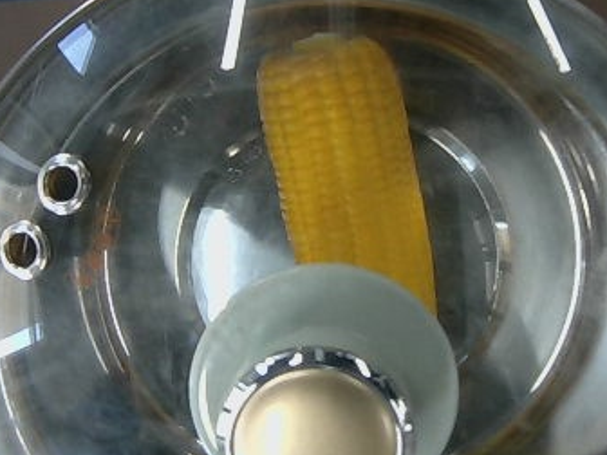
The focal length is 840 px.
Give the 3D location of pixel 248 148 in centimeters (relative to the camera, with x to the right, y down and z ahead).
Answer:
(-2.0, -2.9, 30.7)

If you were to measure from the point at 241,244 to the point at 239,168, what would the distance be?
31mm

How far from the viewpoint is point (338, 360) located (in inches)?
7.34

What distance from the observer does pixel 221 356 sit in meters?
0.21

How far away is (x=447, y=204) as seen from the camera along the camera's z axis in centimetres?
32.3

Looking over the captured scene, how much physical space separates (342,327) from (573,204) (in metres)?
0.13

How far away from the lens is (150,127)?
271 mm

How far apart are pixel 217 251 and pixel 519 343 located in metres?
0.12

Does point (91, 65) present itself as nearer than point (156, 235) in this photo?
Yes

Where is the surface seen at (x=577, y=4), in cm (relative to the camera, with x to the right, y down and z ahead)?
(7.6, -6.2, 22.3)

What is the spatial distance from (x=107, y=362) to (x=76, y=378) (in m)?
0.01

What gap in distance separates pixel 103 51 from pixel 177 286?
11.2 cm

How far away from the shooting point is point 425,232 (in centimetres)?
27.5

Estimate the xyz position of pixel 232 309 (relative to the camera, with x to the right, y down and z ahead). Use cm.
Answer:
(-1.7, 2.0, 20.7)

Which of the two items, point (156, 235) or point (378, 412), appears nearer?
point (378, 412)

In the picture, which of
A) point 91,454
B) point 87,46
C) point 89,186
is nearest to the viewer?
point 87,46

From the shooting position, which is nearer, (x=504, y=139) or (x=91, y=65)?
(x=91, y=65)

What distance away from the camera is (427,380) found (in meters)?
0.20

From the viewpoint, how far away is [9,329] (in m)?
0.26

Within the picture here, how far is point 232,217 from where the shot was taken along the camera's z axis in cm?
32.1

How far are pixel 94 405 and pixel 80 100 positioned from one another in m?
0.11

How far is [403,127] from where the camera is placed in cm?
26.5

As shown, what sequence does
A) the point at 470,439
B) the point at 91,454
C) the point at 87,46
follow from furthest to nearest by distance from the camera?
1. the point at 470,439
2. the point at 91,454
3. the point at 87,46
